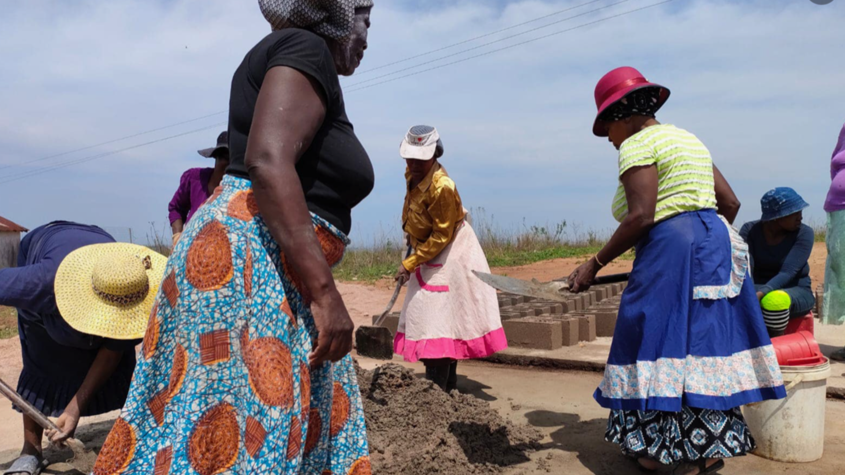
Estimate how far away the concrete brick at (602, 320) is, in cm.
672.3
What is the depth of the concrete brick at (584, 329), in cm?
642.6
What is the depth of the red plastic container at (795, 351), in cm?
321.7
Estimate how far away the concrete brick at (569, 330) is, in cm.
614.8
